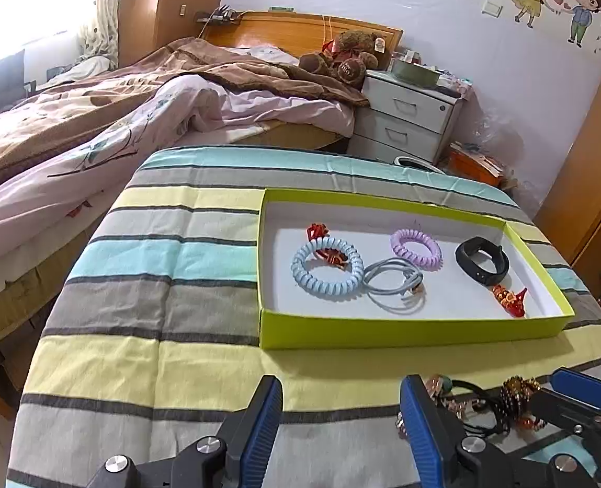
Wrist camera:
Input: Depth estimate for the point at (279, 465), please. Round it.
Output: around 0.13 metres
Input: distance from camera to the point at (378, 241)? Round it.
Output: around 0.30 metres
Input: Which is closer to where the photo was taken from, the point at (238, 329) or the point at (340, 394)?
Output: the point at (340, 394)
Input: How much distance separates the camera from the point at (193, 210)? Round it.
Output: around 0.31 metres
Input: For this image, determine the depth of the point at (104, 293). Round it.
Output: around 0.20 metres
Input: What's the camera depth reading for the point at (250, 48)? Round it.
Output: around 1.74 metres
Input: How far is the point at (193, 210) to the point at (340, 394)? Round it.
Output: around 0.22 metres
Input: How far do you reckon the point at (238, 329) is from the point at (378, 241)? Round it.
Output: around 0.16 metres
